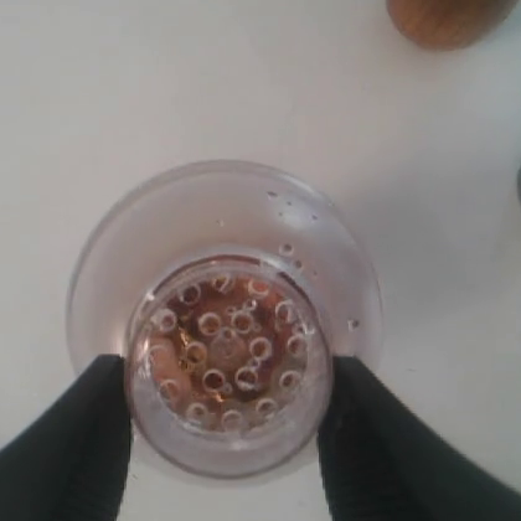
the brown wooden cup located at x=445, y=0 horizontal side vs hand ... Right
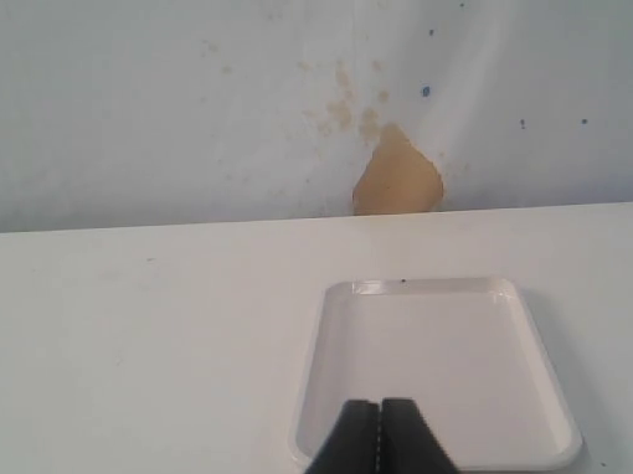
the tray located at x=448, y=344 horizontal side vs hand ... Right
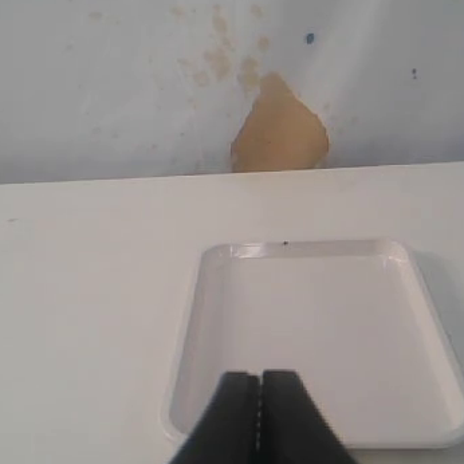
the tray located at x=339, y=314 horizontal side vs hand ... Right
